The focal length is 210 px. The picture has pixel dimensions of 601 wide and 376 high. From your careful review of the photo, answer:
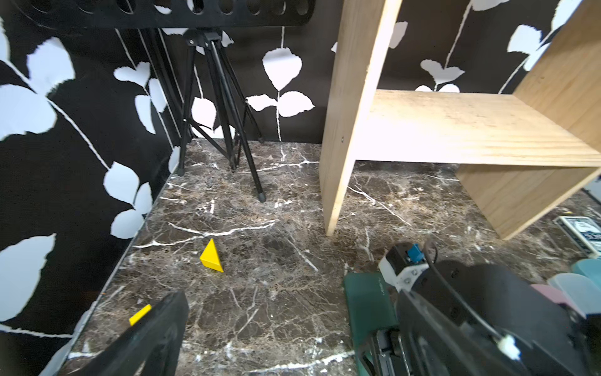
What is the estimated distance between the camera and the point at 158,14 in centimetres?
30.4

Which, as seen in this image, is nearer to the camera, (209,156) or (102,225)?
(102,225)

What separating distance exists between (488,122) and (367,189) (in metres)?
0.256

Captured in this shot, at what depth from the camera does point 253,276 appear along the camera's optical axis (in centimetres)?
38.2

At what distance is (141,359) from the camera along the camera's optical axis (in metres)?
0.069

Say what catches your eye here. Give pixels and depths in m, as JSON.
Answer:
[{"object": "yellow triangular block", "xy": [211, 257], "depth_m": 0.375}]

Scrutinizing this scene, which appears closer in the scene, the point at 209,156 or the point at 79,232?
the point at 79,232

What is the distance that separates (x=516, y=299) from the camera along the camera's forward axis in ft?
0.416

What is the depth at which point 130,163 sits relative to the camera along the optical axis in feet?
1.509

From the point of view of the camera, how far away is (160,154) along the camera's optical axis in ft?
1.812

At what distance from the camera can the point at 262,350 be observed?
0.312 metres

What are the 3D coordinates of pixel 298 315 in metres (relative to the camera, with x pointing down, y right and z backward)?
(0.203, 0.006, -0.343)

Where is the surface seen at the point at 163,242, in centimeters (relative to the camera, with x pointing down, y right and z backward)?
(11.2, -26.0, -41.8)

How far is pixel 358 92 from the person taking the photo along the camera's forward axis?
0.836 feet

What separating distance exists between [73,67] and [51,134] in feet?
0.362

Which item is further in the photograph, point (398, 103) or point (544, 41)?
point (544, 41)

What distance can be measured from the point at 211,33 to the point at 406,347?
43.7cm

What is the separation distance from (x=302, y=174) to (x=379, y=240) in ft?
0.795
